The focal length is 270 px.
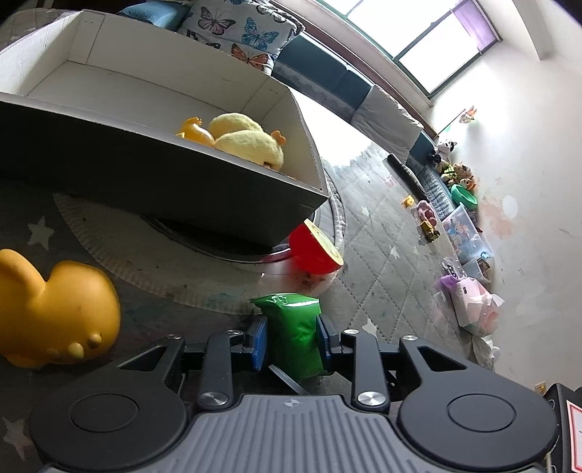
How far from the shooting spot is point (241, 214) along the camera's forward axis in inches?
7.24

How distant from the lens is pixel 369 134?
182.3 centimetres

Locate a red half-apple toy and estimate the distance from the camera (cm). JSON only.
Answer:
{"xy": [314, 251], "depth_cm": 21.8}

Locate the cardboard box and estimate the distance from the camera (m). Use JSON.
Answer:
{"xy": [152, 179], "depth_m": 0.139}

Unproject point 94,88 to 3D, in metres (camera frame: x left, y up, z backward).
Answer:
(0.199, 0.167, -0.175)

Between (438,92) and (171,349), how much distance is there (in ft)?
11.228

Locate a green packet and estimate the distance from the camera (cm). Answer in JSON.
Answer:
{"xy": [292, 327], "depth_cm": 14.5}

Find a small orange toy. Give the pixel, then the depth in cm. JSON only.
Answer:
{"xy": [195, 132], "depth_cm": 17.6}

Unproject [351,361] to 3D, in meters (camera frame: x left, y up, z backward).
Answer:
(-0.024, -0.044, -0.105)

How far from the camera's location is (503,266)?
1.614 meters

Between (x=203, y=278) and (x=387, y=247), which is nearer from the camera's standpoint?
(x=203, y=278)

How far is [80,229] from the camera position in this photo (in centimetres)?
13.1

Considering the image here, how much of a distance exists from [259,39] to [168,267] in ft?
5.099

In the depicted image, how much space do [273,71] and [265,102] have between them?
1576mm

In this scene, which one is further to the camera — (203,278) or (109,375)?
(203,278)

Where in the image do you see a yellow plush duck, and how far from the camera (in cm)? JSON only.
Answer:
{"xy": [251, 144], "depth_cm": 18.8}

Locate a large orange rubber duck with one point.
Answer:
[54,312]

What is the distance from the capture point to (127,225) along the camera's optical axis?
15.6 centimetres

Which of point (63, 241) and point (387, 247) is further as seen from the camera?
point (387, 247)

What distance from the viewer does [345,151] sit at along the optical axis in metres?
0.464

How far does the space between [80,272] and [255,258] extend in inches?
5.45

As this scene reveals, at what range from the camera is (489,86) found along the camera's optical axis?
70.43 inches

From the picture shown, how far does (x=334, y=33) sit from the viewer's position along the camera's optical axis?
1758 mm
